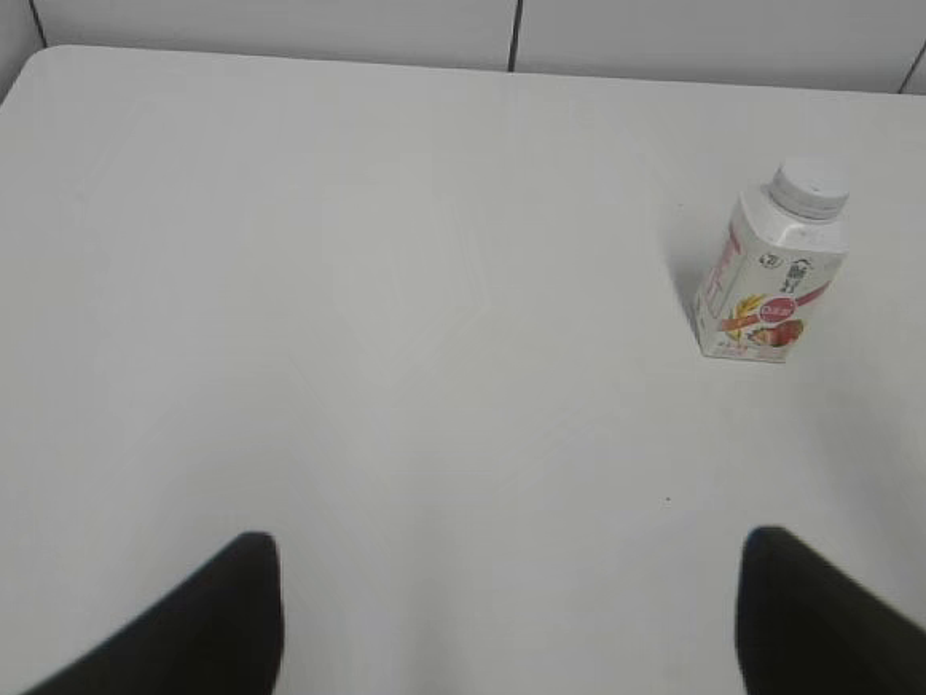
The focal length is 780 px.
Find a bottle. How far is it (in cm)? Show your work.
Location: (784, 254)
Edge pixels: (734, 357), (821, 160)
Size in pixels = sqrt((821 - 734)**2 + (357 - 160)**2) = 215 px
Physical size ~ 12.5 cm
Distance = focal length * physical size / size in pixels = 780 * 12.5 / 215 = 45.3 cm
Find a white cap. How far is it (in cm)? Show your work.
Location: (808, 187)
Edge pixels: (779, 172), (844, 205)
Size in pixels = sqrt((844 - 779)**2 + (205 - 172)**2) = 73 px
Physical size ~ 3.8 cm
Distance = focal length * physical size / size in pixels = 780 * 3.8 / 73 = 40.6 cm
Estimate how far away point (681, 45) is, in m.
0.70
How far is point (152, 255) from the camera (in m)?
0.50
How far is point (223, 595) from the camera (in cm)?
9.8
